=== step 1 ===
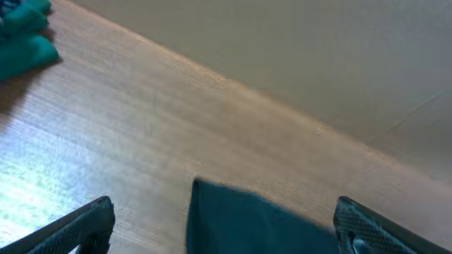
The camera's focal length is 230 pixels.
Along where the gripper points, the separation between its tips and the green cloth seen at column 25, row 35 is 17.5 centimetres.
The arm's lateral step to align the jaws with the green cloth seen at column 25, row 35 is 20.2 centimetres left.
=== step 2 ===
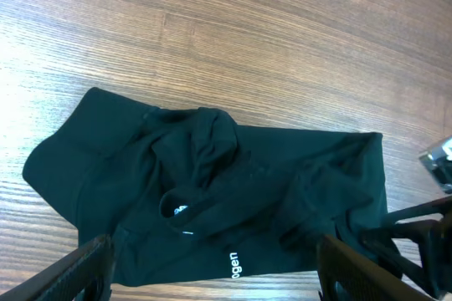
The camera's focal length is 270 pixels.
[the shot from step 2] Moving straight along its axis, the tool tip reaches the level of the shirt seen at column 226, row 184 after 16.5 centimetres.
